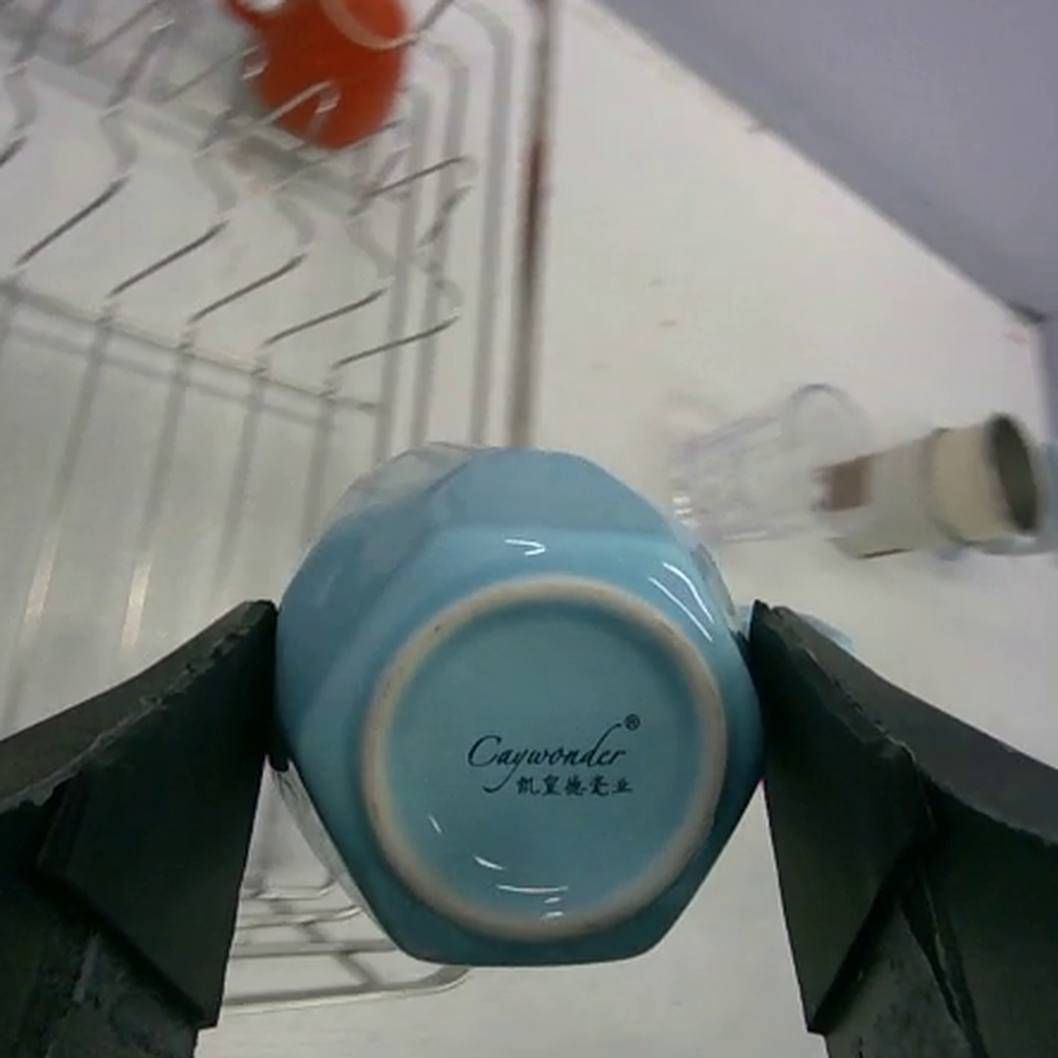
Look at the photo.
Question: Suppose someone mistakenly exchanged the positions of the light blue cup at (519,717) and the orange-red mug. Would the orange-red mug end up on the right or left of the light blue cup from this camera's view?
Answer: Right.

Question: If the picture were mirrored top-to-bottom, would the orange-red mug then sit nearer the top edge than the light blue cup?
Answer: No.

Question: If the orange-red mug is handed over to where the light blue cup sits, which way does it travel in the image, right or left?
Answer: Right.

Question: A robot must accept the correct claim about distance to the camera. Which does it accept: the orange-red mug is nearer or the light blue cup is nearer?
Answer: The light blue cup is nearer.

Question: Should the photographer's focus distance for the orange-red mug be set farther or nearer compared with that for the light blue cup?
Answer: Farther.

